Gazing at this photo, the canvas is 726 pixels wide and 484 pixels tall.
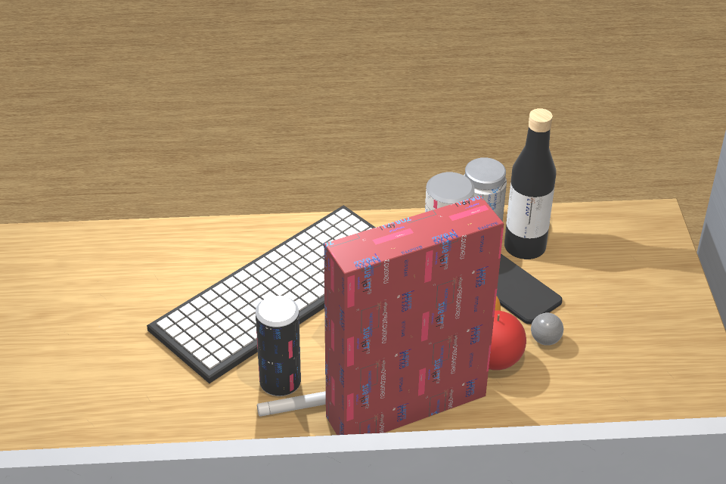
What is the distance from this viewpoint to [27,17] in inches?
145.30

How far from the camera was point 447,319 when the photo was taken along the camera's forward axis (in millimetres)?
1606

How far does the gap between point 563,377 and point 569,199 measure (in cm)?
142.8

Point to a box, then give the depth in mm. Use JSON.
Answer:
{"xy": [410, 317], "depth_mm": 1573}

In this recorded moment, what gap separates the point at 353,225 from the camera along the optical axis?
1.959m

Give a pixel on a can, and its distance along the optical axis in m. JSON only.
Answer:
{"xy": [278, 345], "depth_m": 1.668}

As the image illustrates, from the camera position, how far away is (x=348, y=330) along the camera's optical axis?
60.62 inches

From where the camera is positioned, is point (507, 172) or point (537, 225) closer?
point (537, 225)

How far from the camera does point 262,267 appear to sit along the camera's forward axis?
6.194 ft

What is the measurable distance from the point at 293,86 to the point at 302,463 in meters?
2.281

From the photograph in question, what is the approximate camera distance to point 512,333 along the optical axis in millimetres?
1731

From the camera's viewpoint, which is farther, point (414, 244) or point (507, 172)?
point (507, 172)

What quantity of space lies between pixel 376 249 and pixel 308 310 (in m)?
0.346

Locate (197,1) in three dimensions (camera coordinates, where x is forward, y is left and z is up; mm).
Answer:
(3758, 455, 663)

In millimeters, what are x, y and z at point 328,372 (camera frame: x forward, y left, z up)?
(1643, 41, -157)

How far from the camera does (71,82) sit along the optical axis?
347.0cm

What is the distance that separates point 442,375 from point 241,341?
281 millimetres

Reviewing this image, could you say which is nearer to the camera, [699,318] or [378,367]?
[378,367]

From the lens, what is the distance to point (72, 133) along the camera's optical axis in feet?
10.868
